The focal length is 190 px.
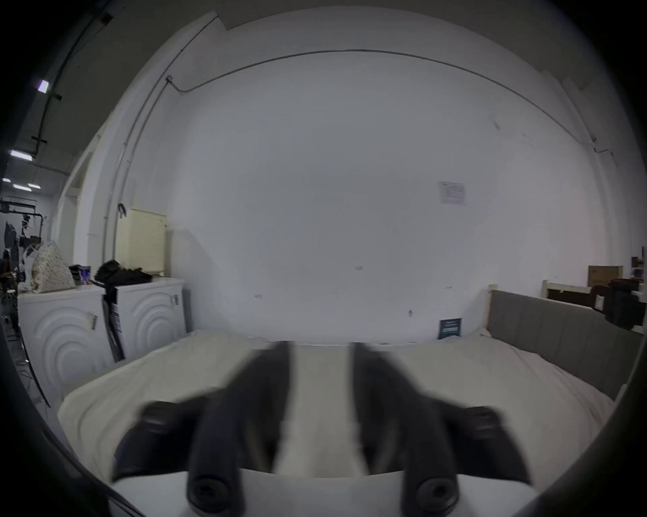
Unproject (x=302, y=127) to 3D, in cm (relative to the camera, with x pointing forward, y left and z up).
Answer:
(119.5, 15.8, 97.4)

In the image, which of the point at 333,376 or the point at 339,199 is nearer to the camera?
the point at 333,376

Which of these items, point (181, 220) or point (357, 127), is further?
point (181, 220)

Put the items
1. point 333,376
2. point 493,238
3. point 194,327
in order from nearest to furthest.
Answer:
point 333,376, point 493,238, point 194,327

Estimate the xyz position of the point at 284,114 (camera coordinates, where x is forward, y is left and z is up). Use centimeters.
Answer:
(121.1, 30.6, 114.4)

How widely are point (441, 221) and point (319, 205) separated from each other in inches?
31.96

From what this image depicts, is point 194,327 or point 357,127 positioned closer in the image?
point 357,127

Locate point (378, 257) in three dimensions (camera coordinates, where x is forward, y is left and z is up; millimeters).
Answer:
(1140, -331, 11)

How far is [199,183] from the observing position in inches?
50.91

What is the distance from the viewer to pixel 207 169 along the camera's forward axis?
4.216 ft

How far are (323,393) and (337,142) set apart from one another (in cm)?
143.0

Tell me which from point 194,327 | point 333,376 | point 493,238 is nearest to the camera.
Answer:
point 333,376

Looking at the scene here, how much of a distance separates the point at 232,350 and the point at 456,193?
171.4 cm

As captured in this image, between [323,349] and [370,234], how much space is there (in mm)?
740

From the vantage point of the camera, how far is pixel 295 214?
119.7 cm

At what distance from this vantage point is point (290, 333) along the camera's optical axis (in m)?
1.185

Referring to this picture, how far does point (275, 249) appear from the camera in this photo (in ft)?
3.964

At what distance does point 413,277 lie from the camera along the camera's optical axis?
1.115 meters

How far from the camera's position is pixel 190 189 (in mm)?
1306

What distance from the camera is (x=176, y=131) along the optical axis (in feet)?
4.440

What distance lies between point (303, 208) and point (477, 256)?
124.5cm

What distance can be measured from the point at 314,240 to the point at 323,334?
23.41 inches

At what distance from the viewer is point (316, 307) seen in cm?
117.3
